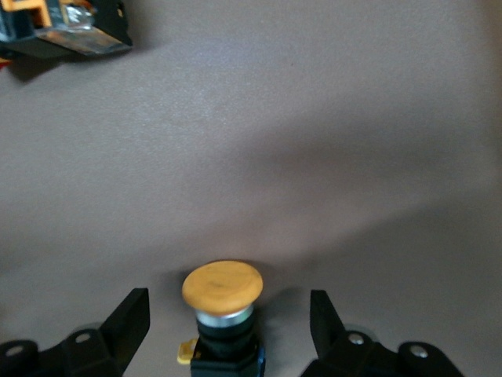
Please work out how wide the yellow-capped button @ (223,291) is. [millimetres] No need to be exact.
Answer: 39 mm
